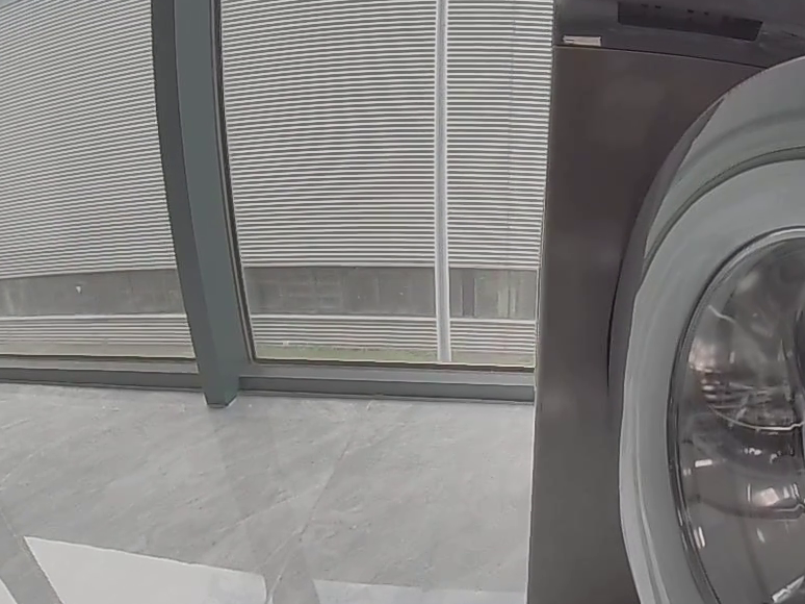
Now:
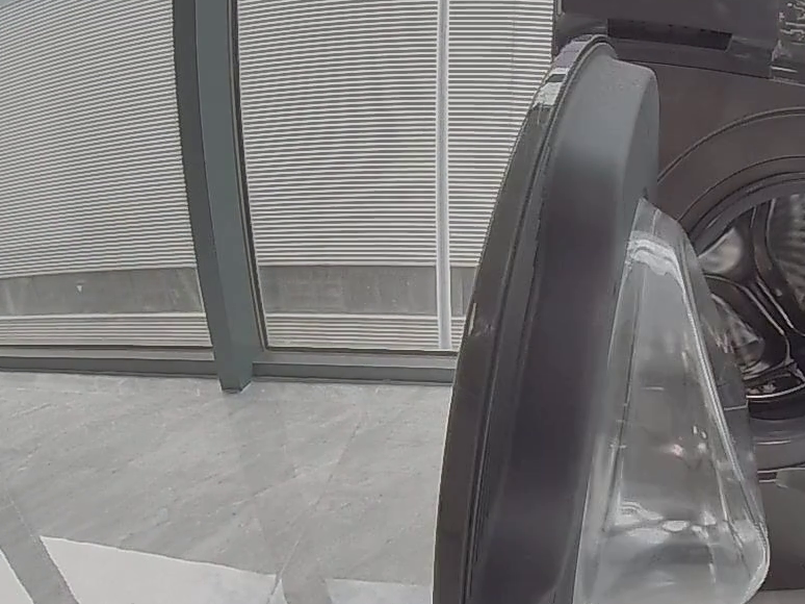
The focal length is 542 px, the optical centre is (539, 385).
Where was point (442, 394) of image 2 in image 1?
[436, 410]
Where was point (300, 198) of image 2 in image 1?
[295, 198]
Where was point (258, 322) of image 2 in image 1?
[244, 332]
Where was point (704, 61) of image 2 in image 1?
[729, 53]
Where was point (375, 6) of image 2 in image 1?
[368, 1]
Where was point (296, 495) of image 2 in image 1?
[281, 521]
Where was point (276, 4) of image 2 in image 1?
[272, 4]
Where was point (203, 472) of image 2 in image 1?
[185, 494]
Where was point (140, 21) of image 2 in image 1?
[124, 19]
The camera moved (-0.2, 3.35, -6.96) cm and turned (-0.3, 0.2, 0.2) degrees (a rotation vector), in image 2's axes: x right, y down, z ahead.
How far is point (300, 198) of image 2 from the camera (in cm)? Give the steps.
Same point in image 1: (295, 198)
Lens distortion: too large to triangulate
Depth by eye: about 124.9 cm
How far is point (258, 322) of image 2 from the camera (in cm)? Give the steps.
Same point in image 1: (244, 332)
Lens distortion: too large to triangulate
Depth by eye: about 138.4 cm
